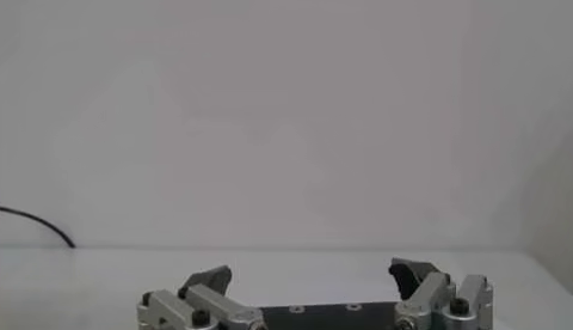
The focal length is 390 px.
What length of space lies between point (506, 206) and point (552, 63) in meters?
0.195

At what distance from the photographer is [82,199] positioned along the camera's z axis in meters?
0.653

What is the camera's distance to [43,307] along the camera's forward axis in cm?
47.1

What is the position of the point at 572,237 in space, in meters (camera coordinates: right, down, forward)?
(0.401, 0.101, 0.538)

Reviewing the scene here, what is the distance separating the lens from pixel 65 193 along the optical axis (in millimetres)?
656

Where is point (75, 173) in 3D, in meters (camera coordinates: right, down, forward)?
(-0.345, 0.015, 0.645)

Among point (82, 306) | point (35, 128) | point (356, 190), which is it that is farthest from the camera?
point (35, 128)

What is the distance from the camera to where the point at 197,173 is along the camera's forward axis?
0.610 meters

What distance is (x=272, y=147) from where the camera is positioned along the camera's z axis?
0.581 meters

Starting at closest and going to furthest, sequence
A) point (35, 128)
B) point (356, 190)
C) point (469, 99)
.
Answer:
point (469, 99), point (356, 190), point (35, 128)

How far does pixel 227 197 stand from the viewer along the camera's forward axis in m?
0.610

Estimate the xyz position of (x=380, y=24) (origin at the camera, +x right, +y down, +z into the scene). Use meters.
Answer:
(0.123, -0.184, 0.521)

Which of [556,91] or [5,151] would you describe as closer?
[556,91]

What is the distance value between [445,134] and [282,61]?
0.810 ft

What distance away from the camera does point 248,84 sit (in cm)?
56.6

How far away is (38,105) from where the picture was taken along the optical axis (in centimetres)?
62.8

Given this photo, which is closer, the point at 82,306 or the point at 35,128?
the point at 82,306

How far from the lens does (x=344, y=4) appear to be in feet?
1.714

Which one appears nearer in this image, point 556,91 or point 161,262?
point 556,91

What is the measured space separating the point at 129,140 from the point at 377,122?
378 mm

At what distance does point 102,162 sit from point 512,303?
1.977 feet

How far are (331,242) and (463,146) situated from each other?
0.770ft

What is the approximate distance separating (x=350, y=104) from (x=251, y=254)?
0.268 meters
